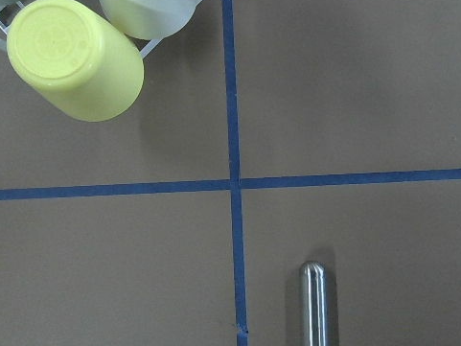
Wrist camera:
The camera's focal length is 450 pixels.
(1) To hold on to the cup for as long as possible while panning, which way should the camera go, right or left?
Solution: left
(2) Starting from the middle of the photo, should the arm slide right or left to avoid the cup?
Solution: right
